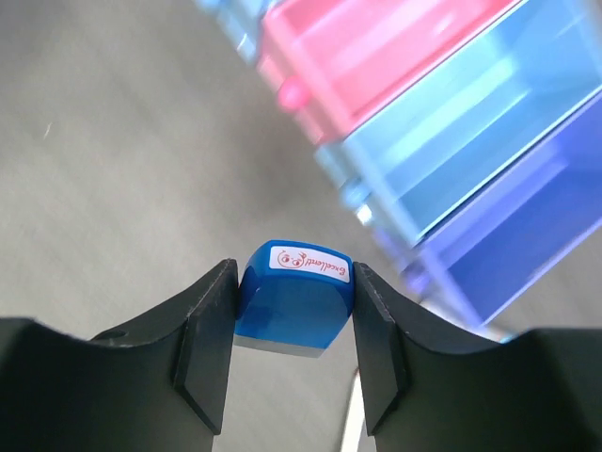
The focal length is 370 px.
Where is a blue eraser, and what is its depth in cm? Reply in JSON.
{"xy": [295, 306], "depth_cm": 13.0}
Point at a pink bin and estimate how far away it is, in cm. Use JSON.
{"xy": [337, 58], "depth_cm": 25.7}
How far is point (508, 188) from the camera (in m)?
0.30
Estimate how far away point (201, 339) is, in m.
0.09
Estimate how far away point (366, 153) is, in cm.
27.3
